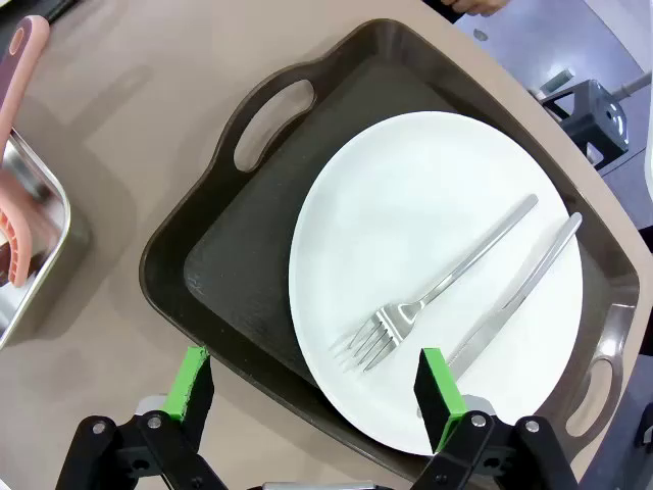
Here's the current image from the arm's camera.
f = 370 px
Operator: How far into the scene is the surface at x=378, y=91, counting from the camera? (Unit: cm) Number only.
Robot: 27.8
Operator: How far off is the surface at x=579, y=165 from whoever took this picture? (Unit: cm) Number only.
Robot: 32.1
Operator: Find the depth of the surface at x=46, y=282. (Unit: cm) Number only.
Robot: 19.2
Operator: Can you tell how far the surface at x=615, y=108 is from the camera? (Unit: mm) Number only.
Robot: 993
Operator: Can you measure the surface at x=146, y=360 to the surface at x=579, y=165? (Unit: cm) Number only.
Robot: 43.3
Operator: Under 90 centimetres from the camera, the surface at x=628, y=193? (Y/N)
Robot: N.
